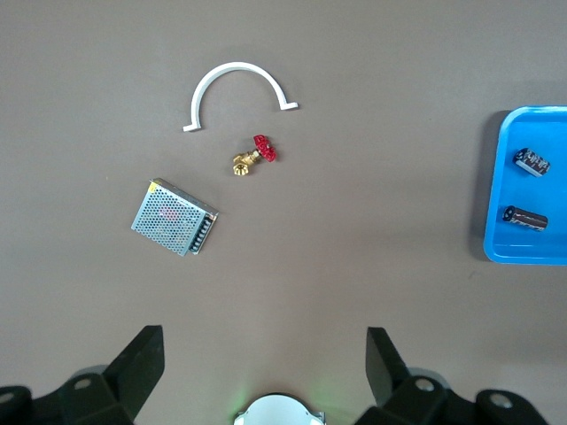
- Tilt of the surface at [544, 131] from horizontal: 1°
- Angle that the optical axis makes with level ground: 77°
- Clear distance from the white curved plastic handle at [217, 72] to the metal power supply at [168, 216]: 95 mm
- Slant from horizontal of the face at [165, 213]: 4°
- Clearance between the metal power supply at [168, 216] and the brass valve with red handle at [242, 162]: 78 mm
